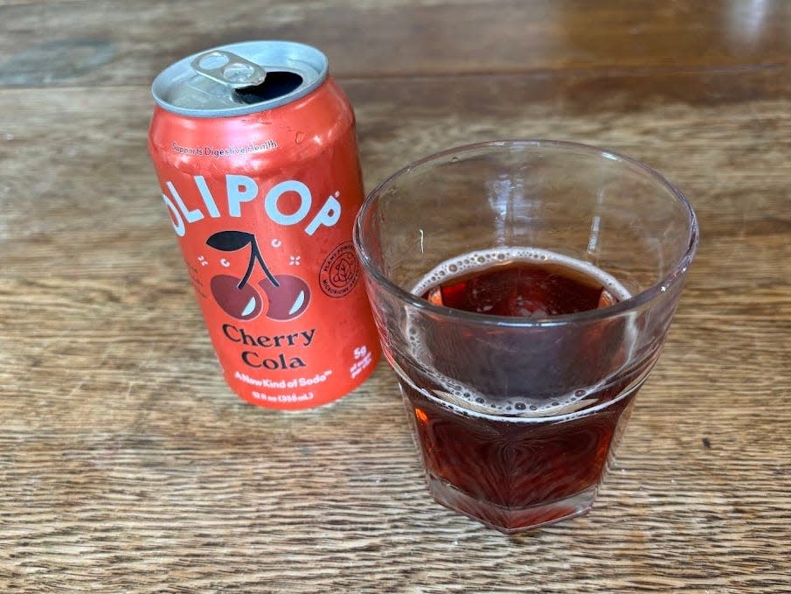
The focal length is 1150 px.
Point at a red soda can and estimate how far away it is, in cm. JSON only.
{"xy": [267, 217], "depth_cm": 34.2}
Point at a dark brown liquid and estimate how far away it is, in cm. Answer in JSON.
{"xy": [514, 429], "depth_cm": 32.3}
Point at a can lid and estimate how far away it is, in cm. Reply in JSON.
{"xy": [240, 78], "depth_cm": 34.5}
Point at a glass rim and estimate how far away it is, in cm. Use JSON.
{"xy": [513, 320], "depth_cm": 29.2}
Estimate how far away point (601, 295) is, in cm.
35.8
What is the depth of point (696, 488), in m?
0.344
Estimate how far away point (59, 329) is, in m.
0.421
